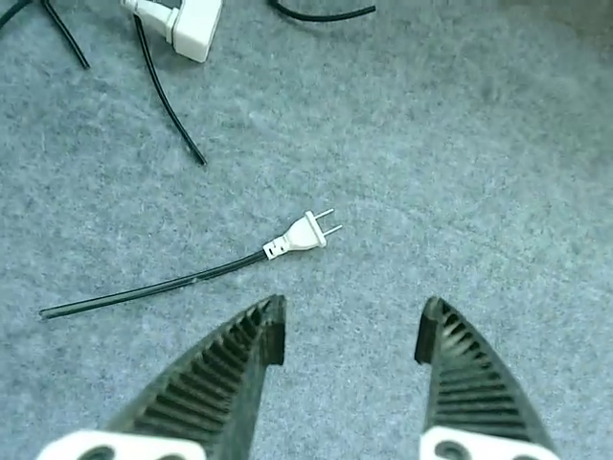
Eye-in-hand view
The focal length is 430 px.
**Please give distance of the spot at (9,269) from the small white two-prong plug at (305,234). Roughly is fine.**
172mm

**What's the depth to the small white two-prong plug at (305,234)? Roughly is fine.**
281mm

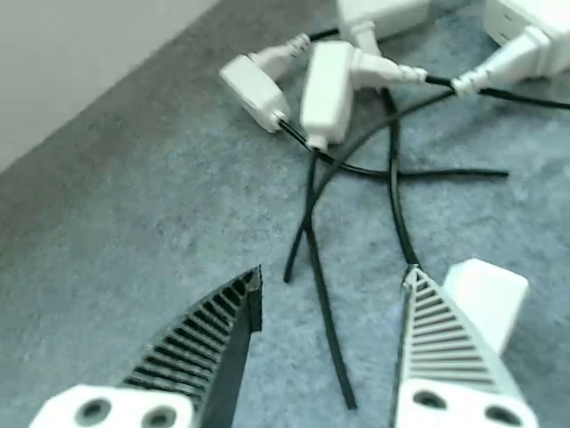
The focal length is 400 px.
**Please give distance of the white block at (484,294) from the spot at (308,401). Roughly is fine.**
97mm

**What's the depth to the white block at (484,294)? Roughly is fine.**
142mm

